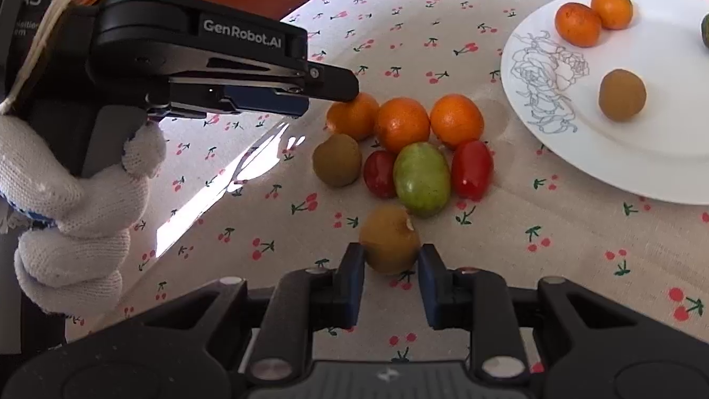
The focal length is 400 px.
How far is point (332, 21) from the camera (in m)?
0.362
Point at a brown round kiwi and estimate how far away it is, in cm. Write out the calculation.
Position in the image: (390, 240)
Edge pixels: (376, 207), (402, 272)
Apparent span = sqrt((402 - 376)**2 + (272 - 207)**2) = 70 px
Physical span ~ 2.6 cm
Depth = focal length * physical span / apparent span = 400 * 2.6 / 70 = 14.9 cm
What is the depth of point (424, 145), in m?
0.190
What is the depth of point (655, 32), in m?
0.215
